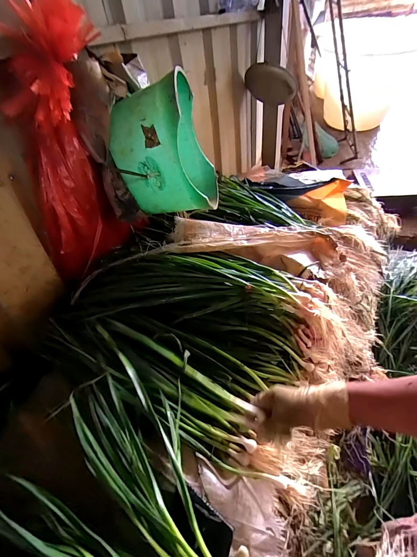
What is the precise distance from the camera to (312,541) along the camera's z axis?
0.467m

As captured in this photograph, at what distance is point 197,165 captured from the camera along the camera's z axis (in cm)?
79.1

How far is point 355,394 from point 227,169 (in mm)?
1414

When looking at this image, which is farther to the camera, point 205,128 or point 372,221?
point 205,128

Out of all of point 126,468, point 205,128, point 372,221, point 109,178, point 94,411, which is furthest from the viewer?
point 205,128

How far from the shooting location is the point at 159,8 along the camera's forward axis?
813 millimetres

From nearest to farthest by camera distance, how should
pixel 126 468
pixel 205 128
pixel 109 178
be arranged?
pixel 126 468 → pixel 109 178 → pixel 205 128

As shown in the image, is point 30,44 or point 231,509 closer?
point 231,509

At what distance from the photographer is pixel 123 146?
2.026ft

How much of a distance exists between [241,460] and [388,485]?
2.430ft

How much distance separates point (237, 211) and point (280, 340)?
41.8 centimetres

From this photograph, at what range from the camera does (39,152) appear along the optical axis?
593mm

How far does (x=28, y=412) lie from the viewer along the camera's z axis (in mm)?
540

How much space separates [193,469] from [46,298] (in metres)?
0.549

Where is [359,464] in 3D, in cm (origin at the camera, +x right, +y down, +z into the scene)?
(35.4, 43.6, 66.1)

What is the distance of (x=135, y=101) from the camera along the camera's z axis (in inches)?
23.83

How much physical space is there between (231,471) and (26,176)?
0.714 meters

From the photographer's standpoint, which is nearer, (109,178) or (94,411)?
(94,411)

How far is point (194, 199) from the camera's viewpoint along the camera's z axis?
692 millimetres

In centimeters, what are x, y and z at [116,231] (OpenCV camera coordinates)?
(-27.0, -13.8, 82.6)

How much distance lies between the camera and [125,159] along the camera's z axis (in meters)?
0.633

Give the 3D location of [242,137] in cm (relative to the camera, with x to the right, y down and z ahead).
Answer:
(18.5, -77.7, 154.7)

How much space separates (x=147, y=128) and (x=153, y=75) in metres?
0.392
